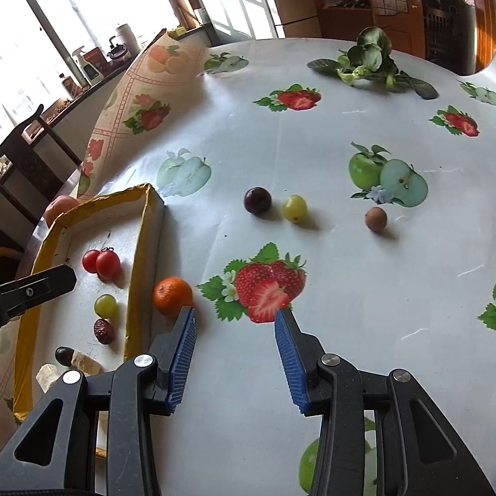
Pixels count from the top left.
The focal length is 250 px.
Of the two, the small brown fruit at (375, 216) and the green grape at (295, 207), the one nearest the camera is the small brown fruit.
